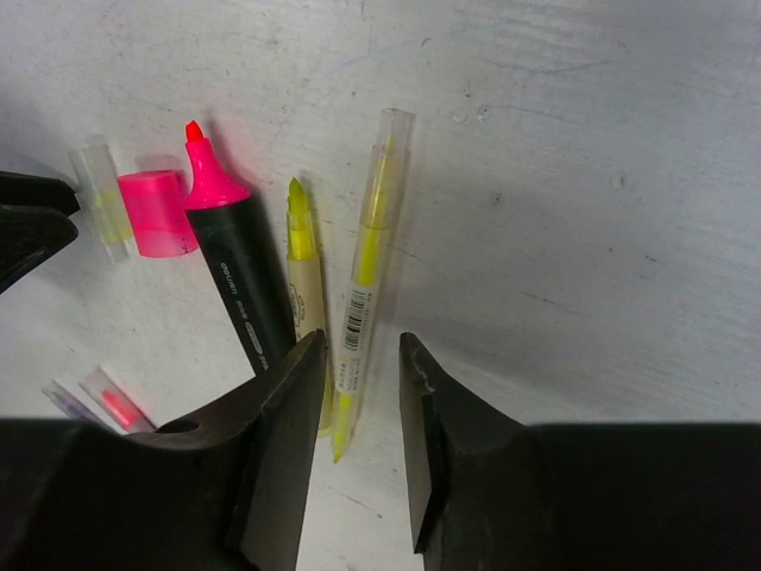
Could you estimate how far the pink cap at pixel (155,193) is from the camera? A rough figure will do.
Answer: About 17 centimeters from the camera.
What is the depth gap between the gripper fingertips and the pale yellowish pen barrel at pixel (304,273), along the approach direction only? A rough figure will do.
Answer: The pale yellowish pen barrel at pixel (304,273) is 2 centimeters ahead.
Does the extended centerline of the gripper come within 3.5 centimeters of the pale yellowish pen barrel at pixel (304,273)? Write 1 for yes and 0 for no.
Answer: 1
